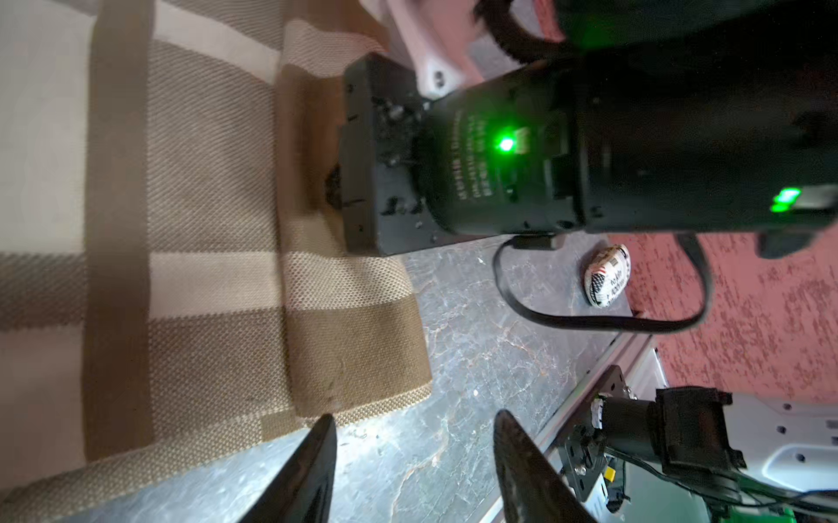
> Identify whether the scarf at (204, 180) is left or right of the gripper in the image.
left
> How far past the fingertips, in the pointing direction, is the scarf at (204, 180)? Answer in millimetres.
105
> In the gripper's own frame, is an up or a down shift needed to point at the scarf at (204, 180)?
up
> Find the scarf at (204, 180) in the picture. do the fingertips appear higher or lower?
lower
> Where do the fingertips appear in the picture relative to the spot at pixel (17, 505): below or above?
above
